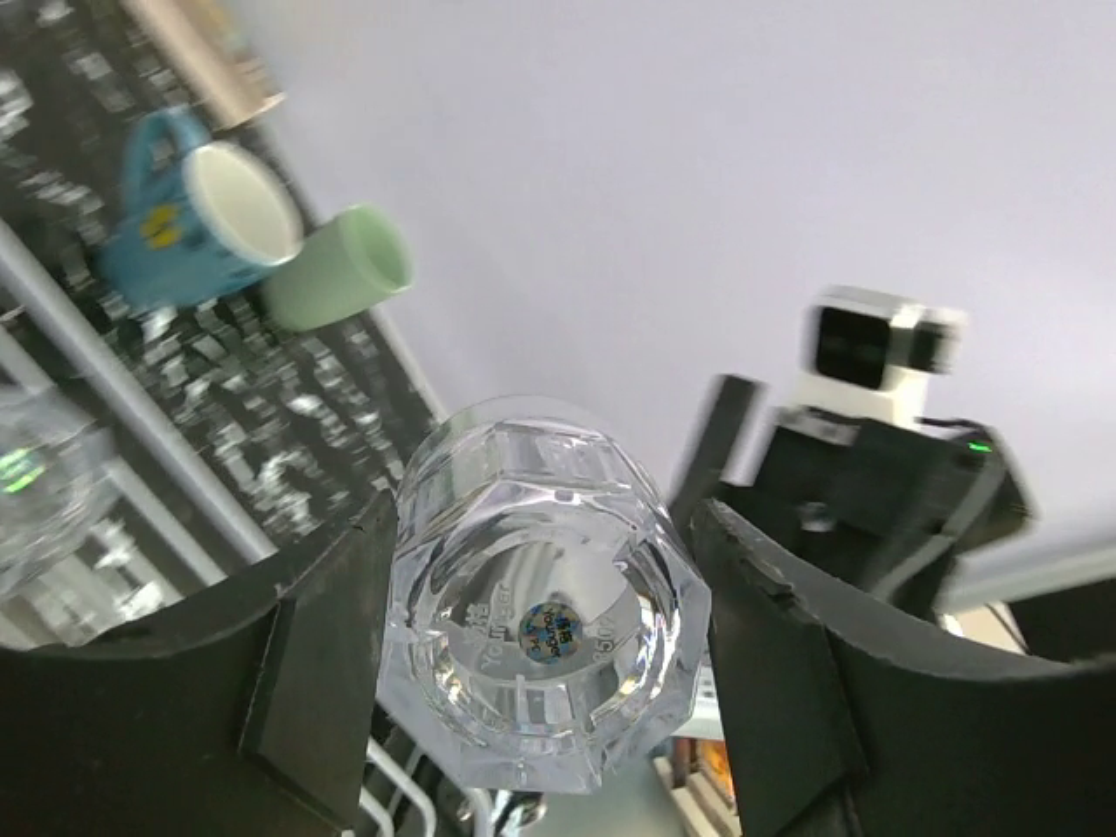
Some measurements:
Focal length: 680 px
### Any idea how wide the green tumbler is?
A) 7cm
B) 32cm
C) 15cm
A

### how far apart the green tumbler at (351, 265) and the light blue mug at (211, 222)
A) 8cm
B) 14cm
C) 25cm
B

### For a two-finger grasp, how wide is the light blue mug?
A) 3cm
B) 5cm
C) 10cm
C

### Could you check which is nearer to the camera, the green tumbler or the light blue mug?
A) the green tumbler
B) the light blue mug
B

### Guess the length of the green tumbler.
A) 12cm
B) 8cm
A

